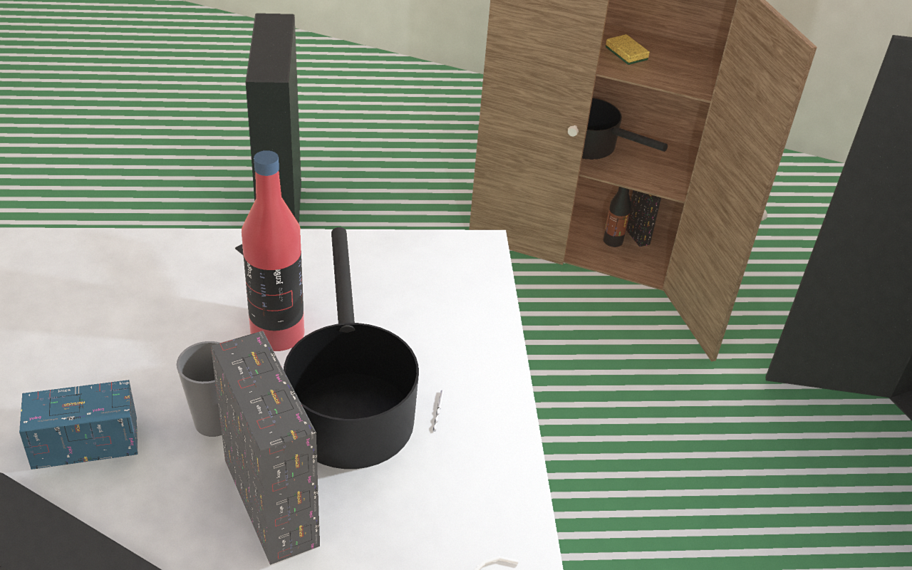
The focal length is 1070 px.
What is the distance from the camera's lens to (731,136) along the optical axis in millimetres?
2548

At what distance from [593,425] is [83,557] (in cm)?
161.1

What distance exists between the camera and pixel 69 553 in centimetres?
121.1

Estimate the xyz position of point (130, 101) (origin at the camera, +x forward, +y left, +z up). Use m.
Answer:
(3.570, 1.090, 0.615)

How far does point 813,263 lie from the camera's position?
2507mm

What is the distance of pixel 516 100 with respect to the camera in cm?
278.6

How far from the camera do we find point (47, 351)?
4.784 ft

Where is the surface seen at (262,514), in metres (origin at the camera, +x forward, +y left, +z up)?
(1.183, 0.215, -0.254)

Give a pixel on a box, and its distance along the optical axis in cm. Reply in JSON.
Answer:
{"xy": [78, 424], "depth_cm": 127.6}

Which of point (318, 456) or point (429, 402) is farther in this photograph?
point (429, 402)

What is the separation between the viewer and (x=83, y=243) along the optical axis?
1.632 meters

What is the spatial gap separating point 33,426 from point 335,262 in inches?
17.28

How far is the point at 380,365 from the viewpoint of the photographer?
56.62 inches

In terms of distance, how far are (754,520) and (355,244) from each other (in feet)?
4.229

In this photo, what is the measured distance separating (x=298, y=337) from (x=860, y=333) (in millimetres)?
1666

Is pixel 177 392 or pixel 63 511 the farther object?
pixel 177 392

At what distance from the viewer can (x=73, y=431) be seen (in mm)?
1282

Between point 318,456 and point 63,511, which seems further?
point 318,456
